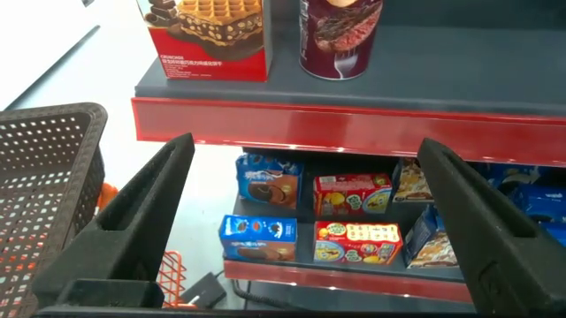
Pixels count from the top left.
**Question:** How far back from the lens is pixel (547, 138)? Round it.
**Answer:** 0.23m

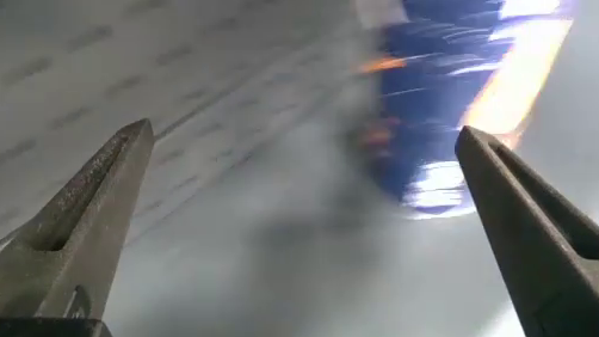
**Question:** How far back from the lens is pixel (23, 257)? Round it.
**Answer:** 0.07m

